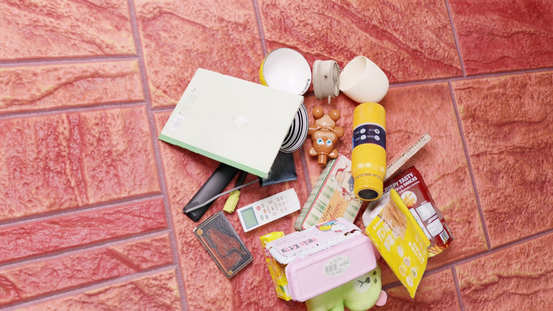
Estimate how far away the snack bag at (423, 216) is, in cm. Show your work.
Edges: (396, 175), (447, 247)
Actual size ≈ 21.6 cm
Size in the image = √((447 - 396)² + (247 - 175)²) = 88 px
Focal length ≈ 400 px
Depth = focal length · actual size / size in the image = 400 · 21.6 / 88 = 98.2 cm
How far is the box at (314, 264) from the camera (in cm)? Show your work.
Edges: (285, 273), (369, 238)
Actual size ≈ 18.0 cm
Size in the image = √((369 - 285)² + (273 - 238)²) = 91 px
Depth = focal length · actual size / size in the image = 400 · 18.0 / 91 = 79.1 cm
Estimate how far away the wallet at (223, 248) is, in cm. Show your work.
Edges: (205, 220), (241, 269)
Actual size ≈ 12.5 cm
Size in the image = √((241 - 205)² + (269 - 220)²) = 61 px
Depth = focal length · actual size / size in the image = 400 · 12.5 / 61 = 82.0 cm
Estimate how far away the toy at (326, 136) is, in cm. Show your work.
Edges: (333, 109), (323, 166)
Actual size ≈ 13.1 cm
Size in the image = √((333 - 323)² + (166 - 109)²) = 58 px
Depth = focal length · actual size / size in the image = 400 · 13.1 / 58 = 90.3 cm
